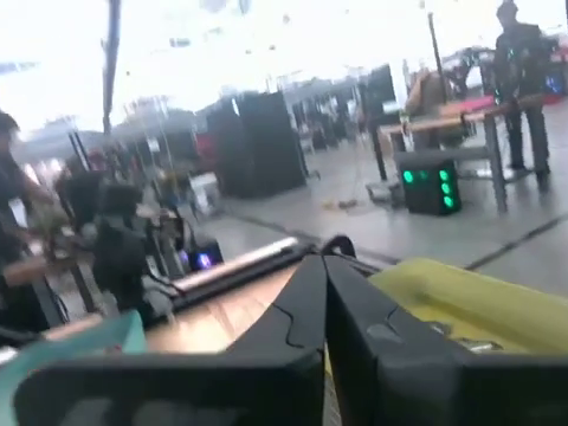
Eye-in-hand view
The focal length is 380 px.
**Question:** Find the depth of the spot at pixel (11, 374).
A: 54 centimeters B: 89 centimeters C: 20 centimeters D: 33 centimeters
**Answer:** A

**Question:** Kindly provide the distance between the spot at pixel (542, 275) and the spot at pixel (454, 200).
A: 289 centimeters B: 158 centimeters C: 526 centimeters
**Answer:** B

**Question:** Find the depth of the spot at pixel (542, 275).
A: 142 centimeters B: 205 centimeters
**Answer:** B

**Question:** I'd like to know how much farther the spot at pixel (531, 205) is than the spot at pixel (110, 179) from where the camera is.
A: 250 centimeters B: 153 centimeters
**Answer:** A

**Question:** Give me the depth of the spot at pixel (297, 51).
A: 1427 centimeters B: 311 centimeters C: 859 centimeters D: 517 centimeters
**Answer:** D

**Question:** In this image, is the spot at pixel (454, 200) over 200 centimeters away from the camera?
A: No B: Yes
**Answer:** B

